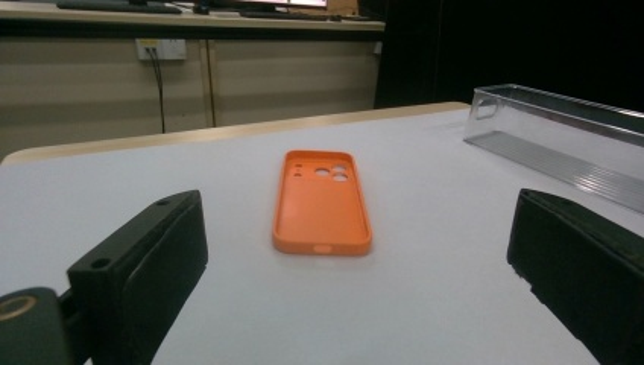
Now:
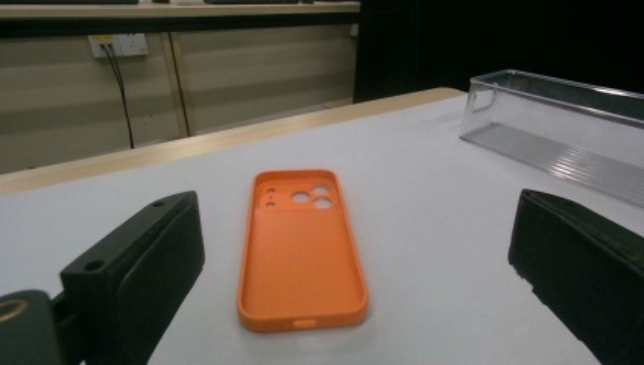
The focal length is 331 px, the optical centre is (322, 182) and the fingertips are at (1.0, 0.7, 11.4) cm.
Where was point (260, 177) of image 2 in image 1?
[290, 154]
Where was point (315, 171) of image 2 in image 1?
[336, 153]
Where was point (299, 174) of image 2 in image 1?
[323, 154]
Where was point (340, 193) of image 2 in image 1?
[356, 172]
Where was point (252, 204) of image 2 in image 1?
[284, 173]
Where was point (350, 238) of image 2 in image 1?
[361, 201]
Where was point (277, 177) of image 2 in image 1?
[304, 155]
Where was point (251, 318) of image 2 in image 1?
[282, 240]
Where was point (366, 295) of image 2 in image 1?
[370, 235]
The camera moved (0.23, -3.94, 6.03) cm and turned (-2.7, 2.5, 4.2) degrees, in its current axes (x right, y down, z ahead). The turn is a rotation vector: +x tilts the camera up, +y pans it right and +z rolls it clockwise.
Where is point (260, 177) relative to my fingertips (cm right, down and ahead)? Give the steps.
Match in image 1: (290, 154)
Lens distortion: small
Corrected for the turn = (290, 154) rotated by (2.7, -2.5, -4.2) degrees = (273, 141)
Shift in y = 141 − 177 = -36 px
Pixels from centre = 141 − 182 = -41 px
Depth = (focal length × move down − pixels from centre × move ahead) ÷ shift = (331 × (-3.94) − (-41) × 6.03) ÷ (-36) = (-1304.14 − (-247.23)) ÷ (-36) = -1056.91 ÷ (-36) = 29.4 cm
Right of the camera = (x − centre x) × depth ÷ focal length = (260 − 322) × 29.4 ÷ 331 = -5.5 cm
Down from the camera = (y − centre y) × depth ÷ focal length = (177 − 182) × 29.4 ÷ 331 = -0.4 cm
From the fingertips = (right, down, depth) − fingertips = (-5.5, -0.4, 29.4) − (1.0, 0.7, 11.4) = (-6.5, -1.1, 18.0) cm
If I closed now, would that point be between the fingertips? no
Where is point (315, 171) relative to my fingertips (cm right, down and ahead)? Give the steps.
Match in image 1: (336, 153)
Lens distortion: small
Corrected for the turn = (336, 153) rotated by (2.7, -2.5, -4.2) degrees = (319, 137)
Shift in y = 137 − 171 = -34 px
Pixels from centre = 137 − 182 = -45 px
Depth = (focal length × move down − pixels from centre × move ahead) ÷ shift = (331 × (-3.94) − (-45) × 6.03) ÷ (-34) = (-1304.14 − (-271.35)) ÷ (-34) = -1032.79 ÷ (-34) = 30.4 cm
Right of the camera = (x − centre x) × depth ÷ focal length = (315 − 322) × 30.4 ÷ 331 = -0.6 cm
Down from the camera = (y − centre y) × depth ÷ focal length = (171 − 182) × 30.4 ÷ 331 = -1.0 cm
From the fingertips = (right, down, depth) − fingertips = (-0.6, -1.0, 30.4) − (1.0, 0.7, 11.4) = (-1.6, -1.7, 19.0) cm
If I closed now, would that point be between the fingertips? no
